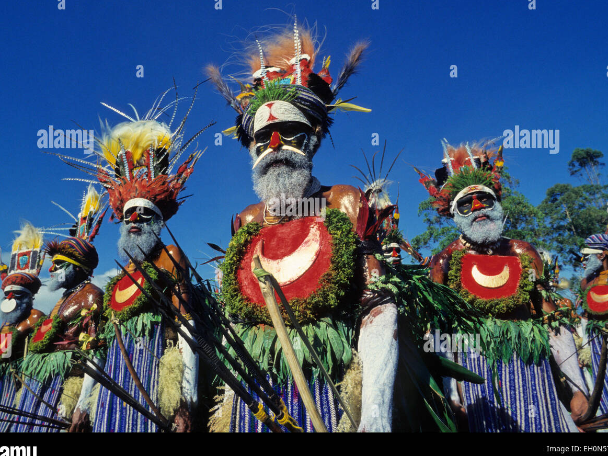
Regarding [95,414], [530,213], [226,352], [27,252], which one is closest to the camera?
[226,352]

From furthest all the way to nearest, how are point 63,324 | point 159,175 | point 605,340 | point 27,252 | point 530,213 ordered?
point 530,213, point 27,252, point 63,324, point 159,175, point 605,340

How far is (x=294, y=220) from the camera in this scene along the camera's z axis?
2.87 meters

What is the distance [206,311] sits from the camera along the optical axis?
260 cm

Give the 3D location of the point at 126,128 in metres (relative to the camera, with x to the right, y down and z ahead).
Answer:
(-1.79, -1.00, 4.55)

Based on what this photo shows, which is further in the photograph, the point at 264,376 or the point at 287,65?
the point at 287,65

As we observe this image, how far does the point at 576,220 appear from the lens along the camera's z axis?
1980 centimetres

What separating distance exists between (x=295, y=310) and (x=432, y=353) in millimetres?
1055

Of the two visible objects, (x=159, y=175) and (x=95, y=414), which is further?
(x=159, y=175)

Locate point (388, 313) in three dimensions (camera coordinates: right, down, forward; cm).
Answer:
(46, 47, 249)

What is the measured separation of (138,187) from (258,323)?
214 cm

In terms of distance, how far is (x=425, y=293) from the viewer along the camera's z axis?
2.96 m

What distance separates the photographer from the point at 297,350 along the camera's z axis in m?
2.50

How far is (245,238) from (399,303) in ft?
3.36

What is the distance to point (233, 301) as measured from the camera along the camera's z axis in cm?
268

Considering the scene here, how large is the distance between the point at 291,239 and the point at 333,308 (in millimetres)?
497

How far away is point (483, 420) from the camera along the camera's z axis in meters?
4.18

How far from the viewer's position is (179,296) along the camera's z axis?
208 cm

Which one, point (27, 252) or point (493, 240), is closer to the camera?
point (493, 240)

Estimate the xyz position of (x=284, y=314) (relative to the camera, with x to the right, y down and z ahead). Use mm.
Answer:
(-110, 479, 2508)

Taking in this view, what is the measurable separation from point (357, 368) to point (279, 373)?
43cm

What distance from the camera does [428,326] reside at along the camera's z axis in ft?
10.2

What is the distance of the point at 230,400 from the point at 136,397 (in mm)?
1173
